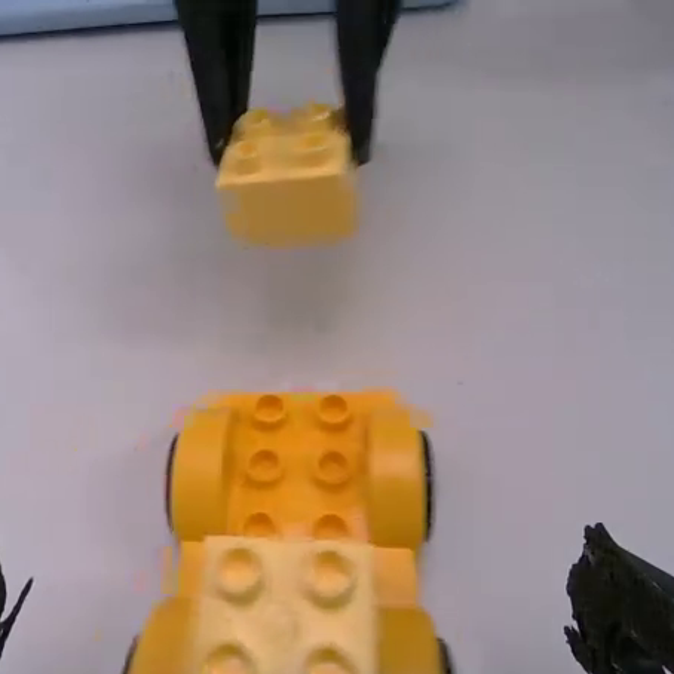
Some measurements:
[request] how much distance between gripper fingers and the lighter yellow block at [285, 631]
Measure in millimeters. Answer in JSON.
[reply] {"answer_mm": 12}
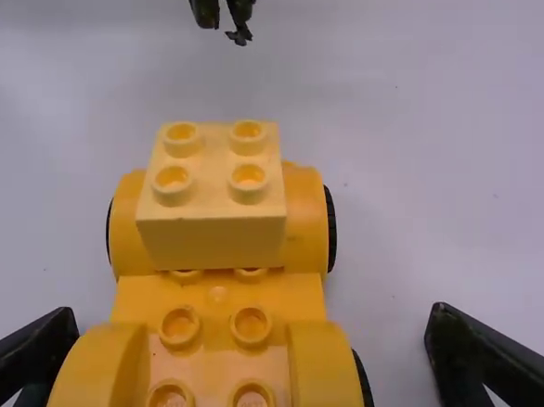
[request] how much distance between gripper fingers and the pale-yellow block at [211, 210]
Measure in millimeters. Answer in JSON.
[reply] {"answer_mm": 36}
